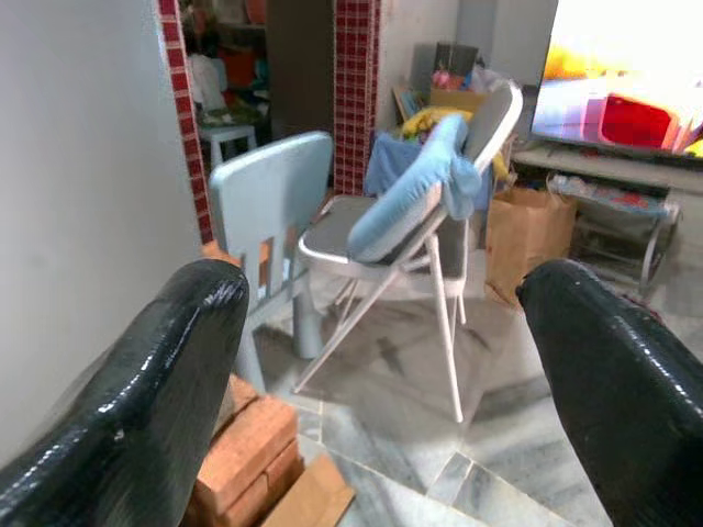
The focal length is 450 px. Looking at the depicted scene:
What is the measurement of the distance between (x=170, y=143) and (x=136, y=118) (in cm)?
5.4

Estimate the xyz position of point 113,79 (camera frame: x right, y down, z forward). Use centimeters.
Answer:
(-25.1, -18.9, 46.7)

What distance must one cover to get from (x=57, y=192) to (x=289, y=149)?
0.483m

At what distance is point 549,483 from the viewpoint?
2.972ft

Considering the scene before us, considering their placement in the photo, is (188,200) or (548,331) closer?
(548,331)

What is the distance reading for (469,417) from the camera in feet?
3.432

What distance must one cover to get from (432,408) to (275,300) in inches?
18.02

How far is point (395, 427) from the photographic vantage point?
40.19 inches

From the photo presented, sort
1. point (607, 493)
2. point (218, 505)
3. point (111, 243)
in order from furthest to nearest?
point (218, 505) > point (111, 243) > point (607, 493)

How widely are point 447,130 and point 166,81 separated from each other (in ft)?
1.894

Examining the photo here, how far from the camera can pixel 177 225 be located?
586 mm

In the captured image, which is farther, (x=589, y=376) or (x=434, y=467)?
(x=434, y=467)

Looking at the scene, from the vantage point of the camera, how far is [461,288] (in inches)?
35.72

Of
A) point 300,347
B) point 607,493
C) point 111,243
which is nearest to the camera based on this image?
point 607,493

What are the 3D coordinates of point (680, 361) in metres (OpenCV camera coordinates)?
(0.047, 0.015, 0.064)

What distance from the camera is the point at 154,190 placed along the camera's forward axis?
1.774 ft

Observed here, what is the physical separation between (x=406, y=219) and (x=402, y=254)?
92mm

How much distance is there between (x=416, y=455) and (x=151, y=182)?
77.1 centimetres

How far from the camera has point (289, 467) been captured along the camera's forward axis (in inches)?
33.63

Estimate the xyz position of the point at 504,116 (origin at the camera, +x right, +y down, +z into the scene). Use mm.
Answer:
(262, -243, 760)

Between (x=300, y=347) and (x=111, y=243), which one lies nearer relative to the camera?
(x=111, y=243)

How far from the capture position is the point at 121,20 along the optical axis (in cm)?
46.2

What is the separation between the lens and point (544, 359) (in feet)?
0.315
